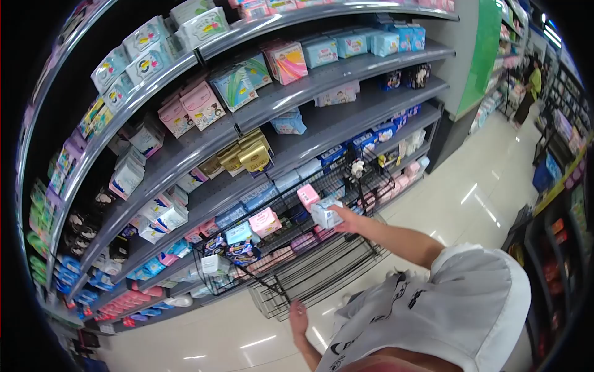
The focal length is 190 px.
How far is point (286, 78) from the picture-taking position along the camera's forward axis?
52.4cm

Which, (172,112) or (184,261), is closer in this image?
(172,112)

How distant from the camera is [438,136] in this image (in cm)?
128.3

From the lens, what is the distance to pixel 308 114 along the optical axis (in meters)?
0.84

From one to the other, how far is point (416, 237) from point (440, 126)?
137.0cm

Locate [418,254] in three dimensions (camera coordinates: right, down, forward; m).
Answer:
(0.261, 0.159, 0.377)

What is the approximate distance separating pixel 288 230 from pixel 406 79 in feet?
3.65

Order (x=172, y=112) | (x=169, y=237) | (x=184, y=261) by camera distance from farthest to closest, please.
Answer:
1. (x=184, y=261)
2. (x=169, y=237)
3. (x=172, y=112)

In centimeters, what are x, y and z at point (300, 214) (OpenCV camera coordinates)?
(-4.1, 15.3, 106.7)

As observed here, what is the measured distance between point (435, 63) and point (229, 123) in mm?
1171

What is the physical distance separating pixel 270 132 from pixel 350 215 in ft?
1.58

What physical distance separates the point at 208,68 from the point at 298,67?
13.02 inches

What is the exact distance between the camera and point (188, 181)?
668 mm

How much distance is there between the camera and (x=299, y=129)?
72.7 centimetres

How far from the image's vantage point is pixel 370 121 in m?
0.80

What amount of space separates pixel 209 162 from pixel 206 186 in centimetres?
11.4

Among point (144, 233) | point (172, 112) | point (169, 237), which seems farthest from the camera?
point (169, 237)

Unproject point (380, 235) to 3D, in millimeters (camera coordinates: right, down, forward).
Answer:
(196, 128, 477)

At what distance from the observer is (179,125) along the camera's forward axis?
510 millimetres

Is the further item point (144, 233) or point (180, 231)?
point (180, 231)

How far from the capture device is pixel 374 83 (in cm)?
82.6

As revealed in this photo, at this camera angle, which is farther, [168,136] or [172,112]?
[168,136]

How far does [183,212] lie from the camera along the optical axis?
0.62 metres
